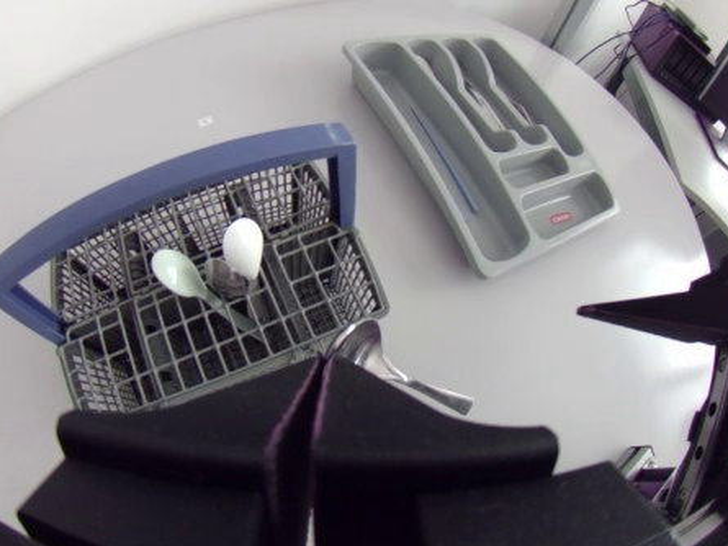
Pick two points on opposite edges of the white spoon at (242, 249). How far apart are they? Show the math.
Physical size ≈ 3.3 cm
Edge pixels: (242, 218), (242, 275)
Size in pixels = 275 - 218 = 57 px
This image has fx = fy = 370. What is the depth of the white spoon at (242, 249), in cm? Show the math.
Depth = focal length · physical size / size in pixels = 370 · 3.3 / 57 = 21.4 cm
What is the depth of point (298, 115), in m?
0.452
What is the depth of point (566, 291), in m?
0.385
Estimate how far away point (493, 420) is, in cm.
32.0
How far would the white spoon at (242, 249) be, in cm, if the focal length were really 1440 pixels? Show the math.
Depth = focal length · physical size / size in pixels = 1440 · 3.3 / 57 = 83.4 cm
